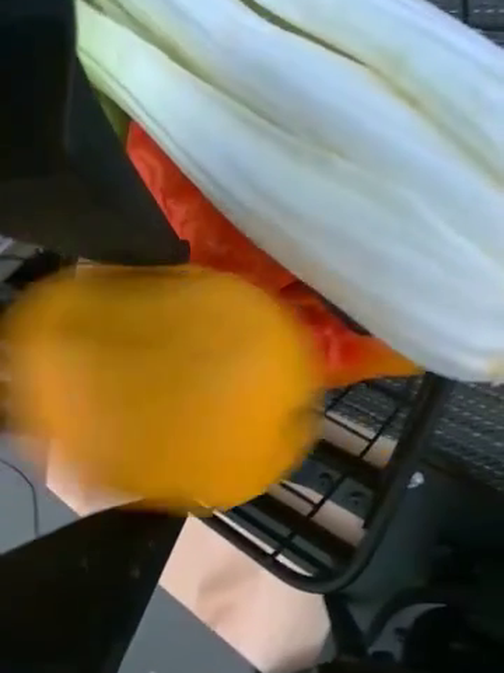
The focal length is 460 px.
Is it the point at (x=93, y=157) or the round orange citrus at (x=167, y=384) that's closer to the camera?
The point at (x=93, y=157)
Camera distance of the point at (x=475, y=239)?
Approximately 7.3 cm
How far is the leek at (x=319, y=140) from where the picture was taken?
Approximately 8.7 cm
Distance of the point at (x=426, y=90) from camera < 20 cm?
Yes
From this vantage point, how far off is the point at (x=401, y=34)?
Approximately 8.4 cm
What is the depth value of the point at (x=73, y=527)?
Approximately 9.2 cm
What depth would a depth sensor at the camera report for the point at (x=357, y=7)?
Approximately 8.8 cm
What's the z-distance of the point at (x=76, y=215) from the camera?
Approximately 7.3 cm
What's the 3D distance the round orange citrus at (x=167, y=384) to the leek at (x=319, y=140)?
Approximately 5.9 cm
